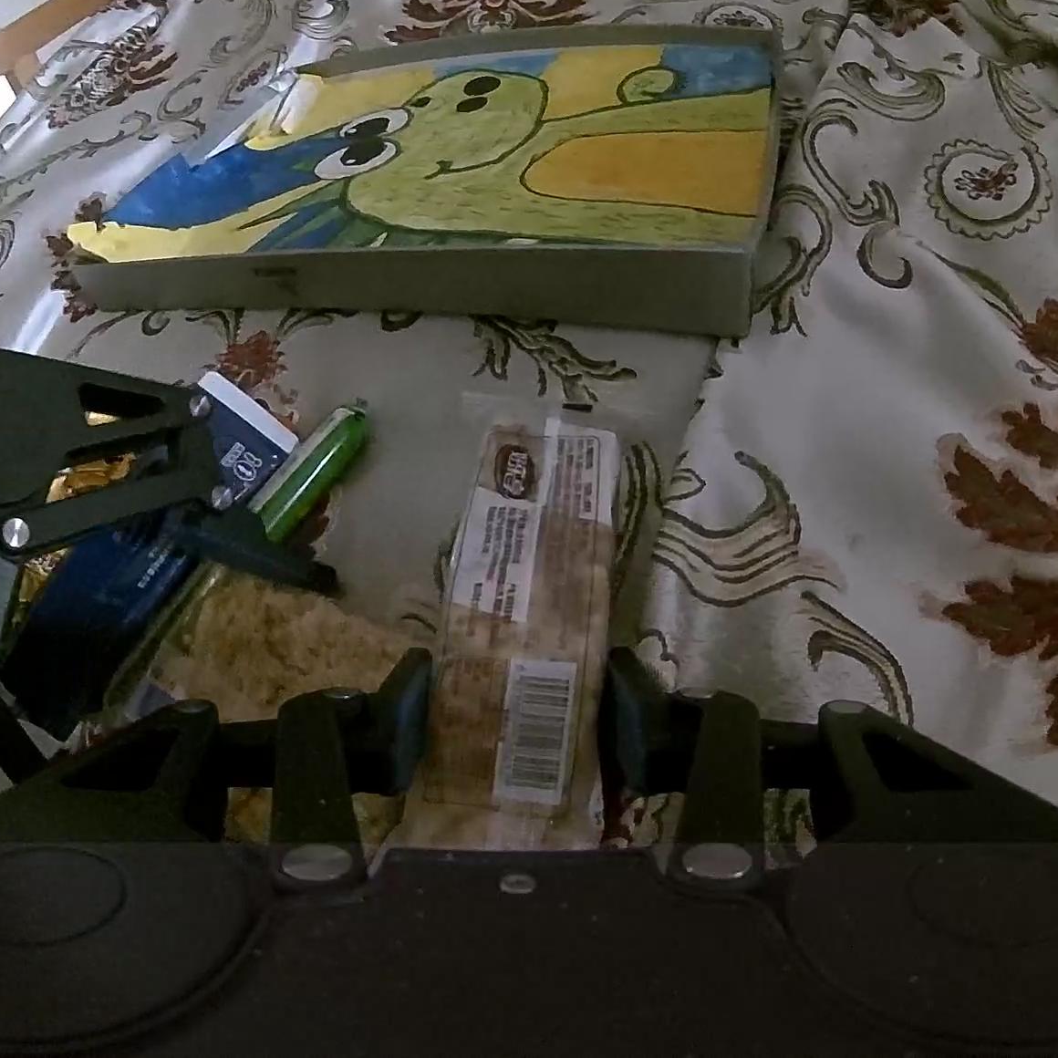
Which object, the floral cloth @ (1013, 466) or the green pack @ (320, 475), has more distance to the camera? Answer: The green pack, it's more distant.
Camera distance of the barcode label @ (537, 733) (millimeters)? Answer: I'd say 121 millimeters.
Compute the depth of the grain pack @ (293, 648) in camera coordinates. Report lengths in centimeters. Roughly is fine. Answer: Close to 18 centimeters.
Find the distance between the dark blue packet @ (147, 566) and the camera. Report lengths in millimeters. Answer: It's roughly 202 millimeters from the lens.
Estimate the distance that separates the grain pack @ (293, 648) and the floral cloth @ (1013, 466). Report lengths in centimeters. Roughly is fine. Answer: ~21 centimeters
